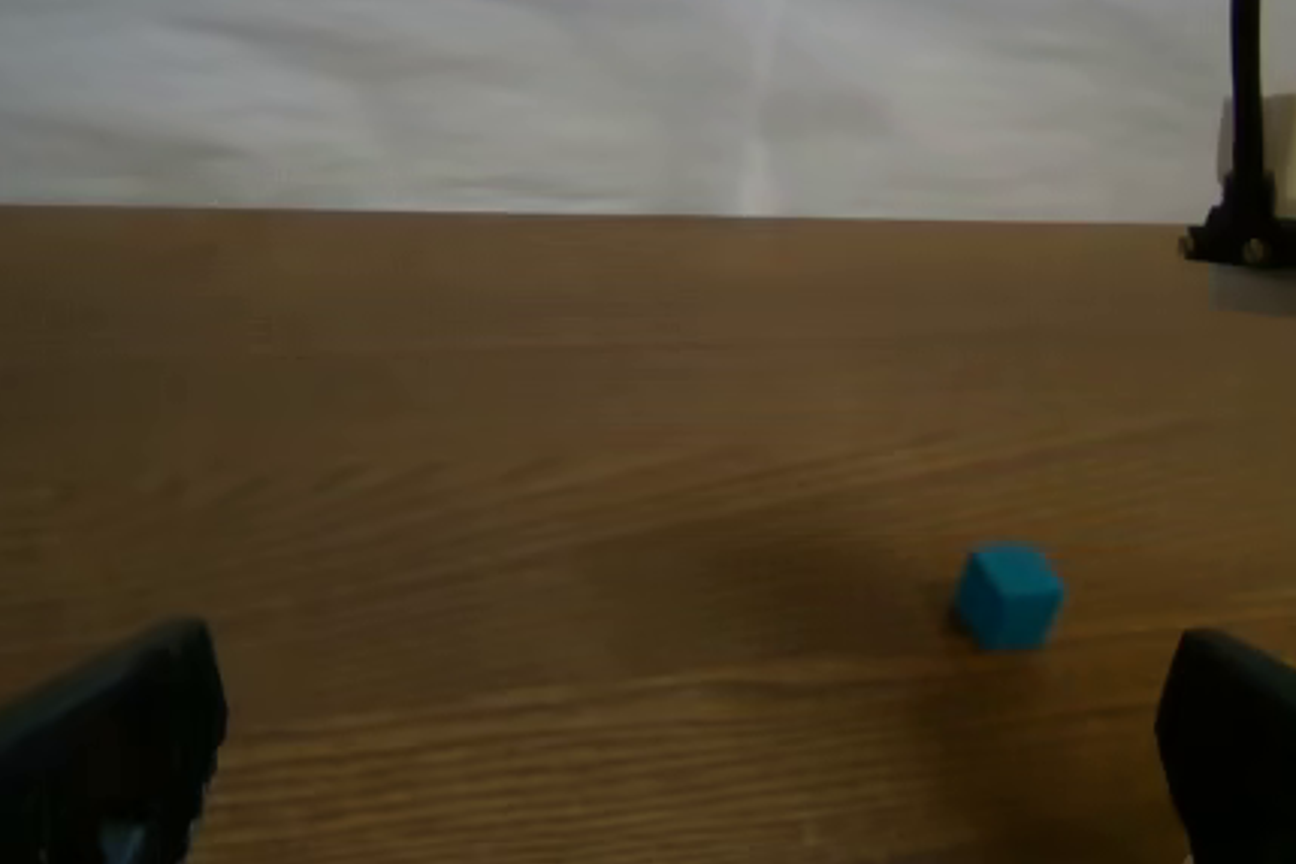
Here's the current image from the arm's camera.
The distance between the lens and the small blue cube near column 1007, row 593 is 0.35 m.
For the small blue cube near column 1007, row 593, the width is 0.04 m.
